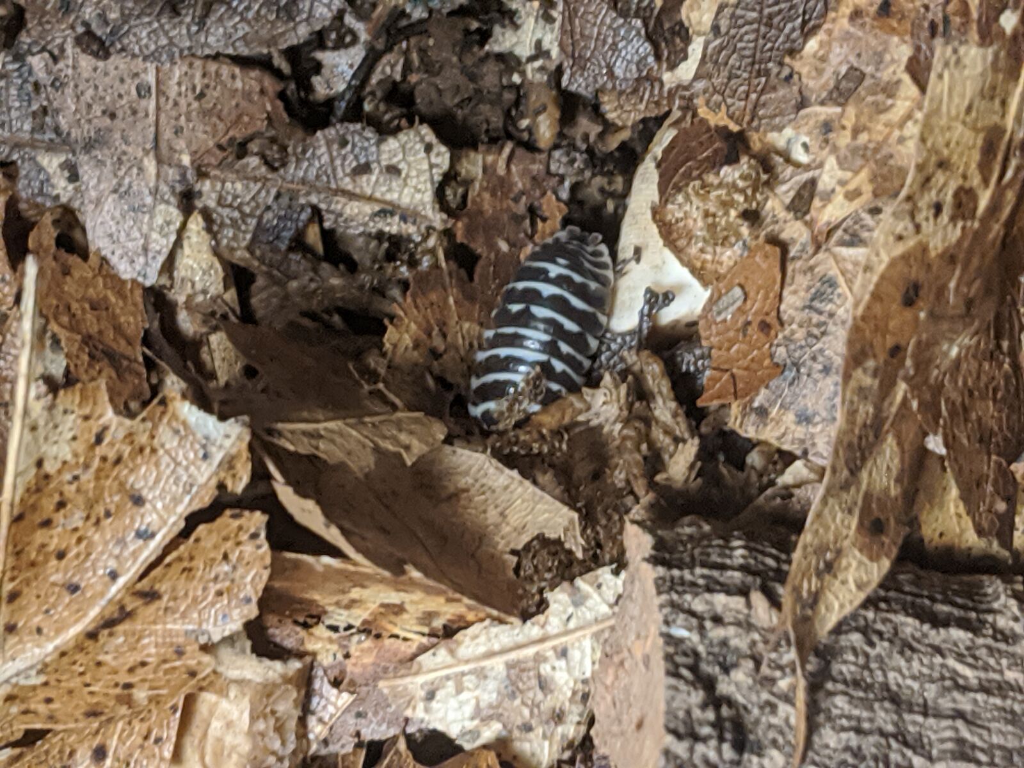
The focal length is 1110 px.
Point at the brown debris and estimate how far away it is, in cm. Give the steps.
Pixel: (92, 317)
Endpoints: (39, 223), (139, 400)
Apparent size = sqrt((139 - 39)^2 + (400 - 223)^2) = 203 px
Real size ≈ 1.2 cm
Depth = focal length * real size / apparent size = 1110 * 1.2 / 203 = 6.6 cm
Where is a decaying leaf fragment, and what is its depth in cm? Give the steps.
Pixel: (496, 682)
Endpoints: (324, 744), (612, 624)
Apparent size = sqrt((612 - 324)^2 + (744 - 624)^2) = 312 px
Real size ≈ 1.8 cm
Depth = focal length * real size / apparent size = 1110 * 1.8 / 312 = 6.4 cm
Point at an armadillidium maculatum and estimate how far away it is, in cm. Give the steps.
Pixel: (545, 325)
Endpoints: (484, 425), (598, 235)
Apparent size = sqrt((598 - 484)^2 + (425 - 235)^2) = 222 px
Real size ≈ 1.5 cm
Depth = focal length * real size / apparent size = 1110 * 1.5 / 222 = 7.5 cm
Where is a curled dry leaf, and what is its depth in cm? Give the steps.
Pixel: (651, 252)
Endpoints: (658, 326), (665, 121)
Apparent size = sqrt((665 - 658)^2 + (326 - 121)^2) = 205 px
Real size ≈ 1.3 cm
Depth = focal length * real size / apparent size = 1110 * 1.3 / 205 = 7.0 cm
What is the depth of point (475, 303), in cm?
7.6
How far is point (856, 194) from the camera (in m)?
0.058
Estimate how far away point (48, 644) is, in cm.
6.0
